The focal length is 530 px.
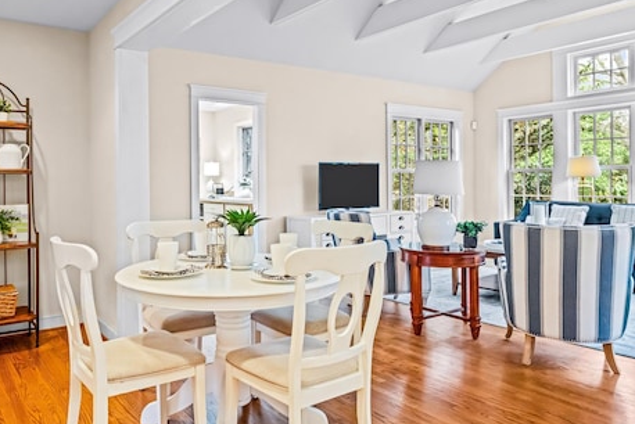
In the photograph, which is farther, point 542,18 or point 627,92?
point 627,92

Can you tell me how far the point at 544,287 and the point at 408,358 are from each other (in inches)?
37.5

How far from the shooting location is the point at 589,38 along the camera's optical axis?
616 centimetres

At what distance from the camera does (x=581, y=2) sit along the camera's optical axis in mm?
5149

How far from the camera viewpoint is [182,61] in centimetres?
473

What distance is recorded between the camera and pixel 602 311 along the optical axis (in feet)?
10.7

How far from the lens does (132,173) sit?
3604 mm

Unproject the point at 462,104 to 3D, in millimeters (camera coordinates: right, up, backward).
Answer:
(2071, 1555, -7741)

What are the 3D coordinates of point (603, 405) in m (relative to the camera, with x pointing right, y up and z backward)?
(1.48, -1.00, -2.93)

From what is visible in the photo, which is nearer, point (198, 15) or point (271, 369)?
point (271, 369)

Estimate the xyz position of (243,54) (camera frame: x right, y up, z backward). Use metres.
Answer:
(-0.74, 1.56, -5.11)

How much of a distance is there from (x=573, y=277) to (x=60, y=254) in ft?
9.20

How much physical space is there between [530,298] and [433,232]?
976mm

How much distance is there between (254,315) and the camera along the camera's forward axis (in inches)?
111

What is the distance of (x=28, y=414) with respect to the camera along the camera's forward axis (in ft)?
8.61

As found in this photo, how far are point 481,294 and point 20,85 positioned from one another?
4692 millimetres

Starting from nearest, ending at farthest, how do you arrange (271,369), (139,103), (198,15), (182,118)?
(271,369)
(198,15)
(139,103)
(182,118)

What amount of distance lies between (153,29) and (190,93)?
1.61 metres

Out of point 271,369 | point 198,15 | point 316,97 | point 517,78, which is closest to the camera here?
point 271,369

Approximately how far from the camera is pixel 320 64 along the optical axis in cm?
578

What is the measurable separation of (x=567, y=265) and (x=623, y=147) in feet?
14.4

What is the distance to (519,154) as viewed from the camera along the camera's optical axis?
7720 millimetres

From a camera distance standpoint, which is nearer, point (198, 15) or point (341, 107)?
point (198, 15)
